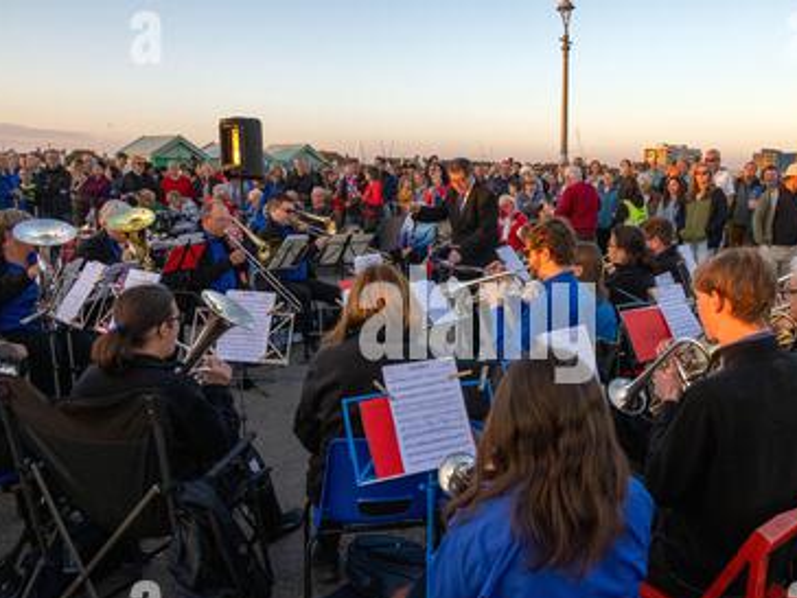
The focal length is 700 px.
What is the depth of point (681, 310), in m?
4.053
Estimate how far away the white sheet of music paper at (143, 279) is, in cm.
508.2
